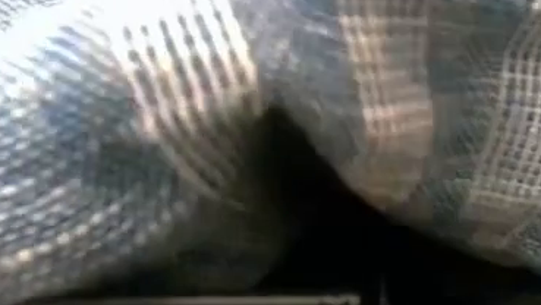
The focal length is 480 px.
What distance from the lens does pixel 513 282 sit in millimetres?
56

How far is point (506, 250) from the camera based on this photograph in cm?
6.2

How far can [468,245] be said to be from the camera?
0.207ft

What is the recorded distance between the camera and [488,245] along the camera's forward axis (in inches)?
2.45
